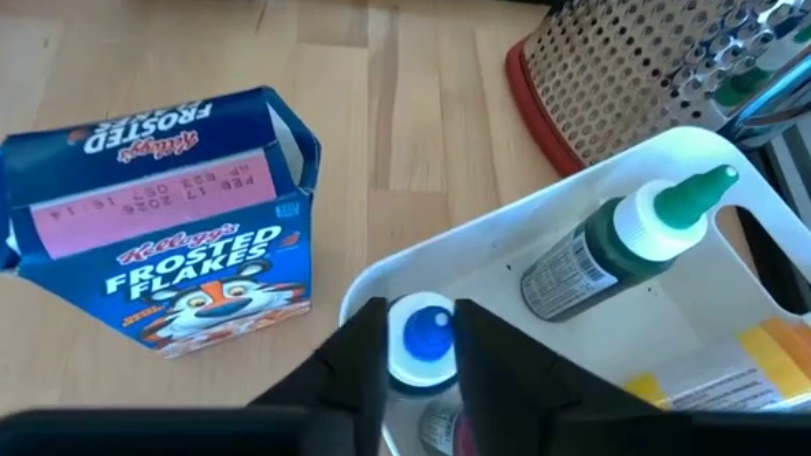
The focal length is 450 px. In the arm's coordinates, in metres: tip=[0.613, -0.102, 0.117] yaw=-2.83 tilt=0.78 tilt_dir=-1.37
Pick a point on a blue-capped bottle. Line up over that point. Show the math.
Blue-capped bottle: pixel (425, 336)
Going straight down, the gripper lands at: (416, 329)
Gap right in the image ≈ 0.003 m
Gap up in the image ≈ -0.001 m
Image right, in the arm's axes = (cos(yaw), sin(yaw)) = (cos(-2.83), sin(-2.83)) = (-0.952, -0.307)
Image up, in the arm's axes = (-sin(yaw), cos(yaw)) = (0.307, -0.952)
Move = gap right · image right + gap up · image up = 0.003 · (-0.952, -0.307) + (-0.001) · (0.307, -0.952) = (-0.003, 0.000) m
Goal = tip + move = (0.613, -0.102) + (-0.003, 0.000) = (0.610, -0.102) m
Distance to move = √((-0.003)² + 0.000²) = 0.003 m
Lined up before moving (within 0.02 m)? 0.003 < 0.02, so yes
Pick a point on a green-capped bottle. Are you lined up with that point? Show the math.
Green-capped bottle: pixel (626, 245)
Going straight down, the gripper lands at: (416, 329)
Gap right in the image ≈ 0.086 m
Gap up in the image ≈ 0.039 m
Image right, in the arm's axes = (cos(yaw), sin(yaw)) = (cos(-2.83), sin(-2.83)) = (-0.952, -0.307)
Image up, in the arm's axes = (-sin(yaw), cos(yaw)) = (0.307, -0.952)
Move = gap right · image right + gap up · image up = 0.086 · (-0.952, -0.307) + 0.039 · (0.307, -0.952) = (-0.070, -0.064) m
Goal = tip + move = (0.613, -0.102) + (-0.070, -0.064) = (0.543, -0.166) m
Distance to move = √((-0.070)² + (-0.064)²) = 0.095 m
Lined up (within 0.02 m)? 0.095 ≥ 0.02, so no
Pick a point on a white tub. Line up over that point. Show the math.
White tub: pixel (604, 177)
Going straight down, the gripper lands at: (416, 329)
Gap right in the image ≈ 0.092 m
Gap up in the image ≈ 0.078 m
Image right, in the arm's axes = (cos(yaw), sin(yaw)) = (cos(-2.83), sin(-2.83)) = (-0.952, -0.307)
Image up, in the arm's axes = (-sin(yaw), cos(yaw)) = (0.307, -0.952)
Move = gap right · image right + gap up · image up = 0.092 · (-0.952, -0.307) + 0.078 · (0.307, -0.952) = (-0.064, -0.103) m
Goal = tip + move = (0.613, -0.102) + (-0.064, -0.103) = (0.549, -0.205) m
Distance to move = √((-0.064)² + (-0.103)²) = 0.121 m
Lined up before moving (within 0.02 m)? 0.121 ≥ 0.02, so no
